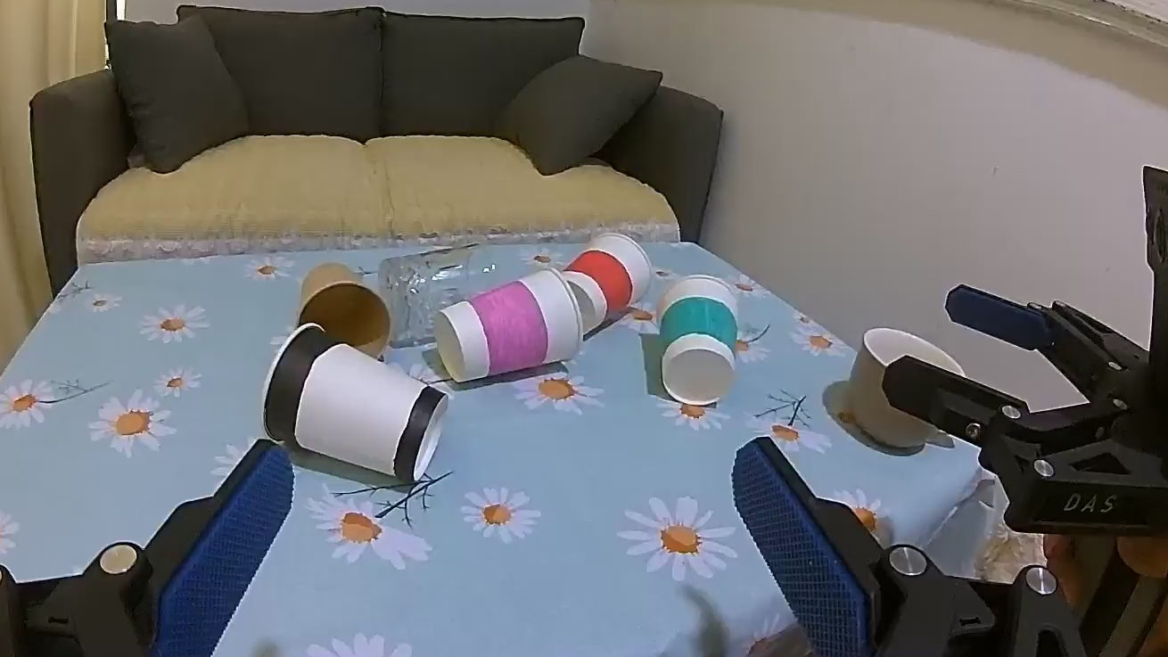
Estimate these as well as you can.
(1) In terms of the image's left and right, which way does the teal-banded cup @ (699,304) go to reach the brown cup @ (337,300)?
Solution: left
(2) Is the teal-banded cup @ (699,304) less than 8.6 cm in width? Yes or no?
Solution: Yes
